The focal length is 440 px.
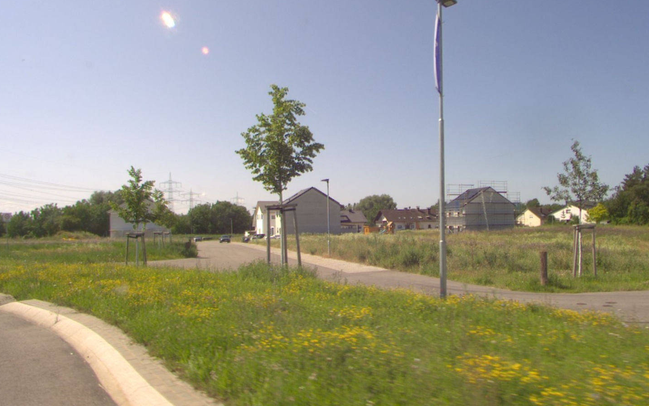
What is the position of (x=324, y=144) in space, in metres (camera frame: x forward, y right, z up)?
(10.34, 0.00, 1.30)

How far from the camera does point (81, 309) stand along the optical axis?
7610 mm

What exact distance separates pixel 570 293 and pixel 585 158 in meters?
4.97

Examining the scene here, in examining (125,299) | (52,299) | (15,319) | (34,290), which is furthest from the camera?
(34,290)

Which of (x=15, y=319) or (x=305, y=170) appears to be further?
(x=305, y=170)

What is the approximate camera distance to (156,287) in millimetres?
7709

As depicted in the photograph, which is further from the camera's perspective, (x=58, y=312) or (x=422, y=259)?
(x=422, y=259)

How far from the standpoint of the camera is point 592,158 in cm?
1393

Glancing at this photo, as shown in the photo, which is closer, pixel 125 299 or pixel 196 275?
pixel 125 299

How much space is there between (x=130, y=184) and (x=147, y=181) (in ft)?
2.30

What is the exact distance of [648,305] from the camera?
957 cm

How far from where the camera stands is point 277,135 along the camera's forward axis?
34.6ft

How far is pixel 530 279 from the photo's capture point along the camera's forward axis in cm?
1281

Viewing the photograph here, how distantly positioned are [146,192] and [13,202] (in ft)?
81.6

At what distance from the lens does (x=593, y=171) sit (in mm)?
14317

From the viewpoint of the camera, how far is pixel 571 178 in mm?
14254

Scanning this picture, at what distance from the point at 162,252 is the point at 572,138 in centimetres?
2530

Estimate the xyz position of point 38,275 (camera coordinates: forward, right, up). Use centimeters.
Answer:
(989, -620, -153)

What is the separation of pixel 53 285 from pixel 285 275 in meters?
4.64

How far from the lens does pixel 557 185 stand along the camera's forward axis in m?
14.4

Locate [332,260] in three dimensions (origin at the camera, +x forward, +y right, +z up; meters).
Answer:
(26.10, 0.46, -3.26)

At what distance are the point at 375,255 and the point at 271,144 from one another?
1341 centimetres

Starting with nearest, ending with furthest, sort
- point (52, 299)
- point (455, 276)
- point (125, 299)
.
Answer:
point (125, 299) → point (52, 299) → point (455, 276)
